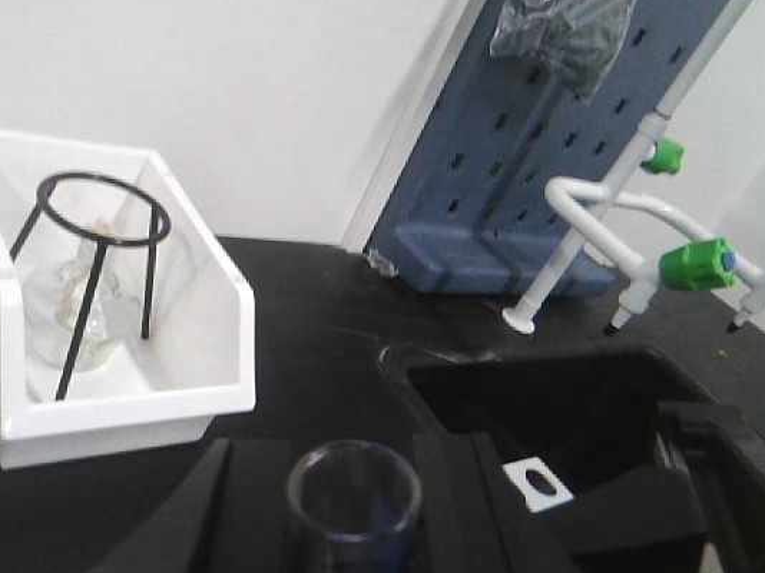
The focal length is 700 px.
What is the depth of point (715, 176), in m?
1.280
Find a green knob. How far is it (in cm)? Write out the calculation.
Position in the image: (702, 265)
Edges: (693, 242), (701, 290)
Apparent size = √((701 − 693)² + (290 − 242)²) = 49 px
True size ≈ 4.1 cm
Distance from the camera = focal length × true size ÷ apparent size = 700 × 4.1 ÷ 49 = 58.6 cm
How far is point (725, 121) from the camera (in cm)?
117.4
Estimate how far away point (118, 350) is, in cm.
52.7
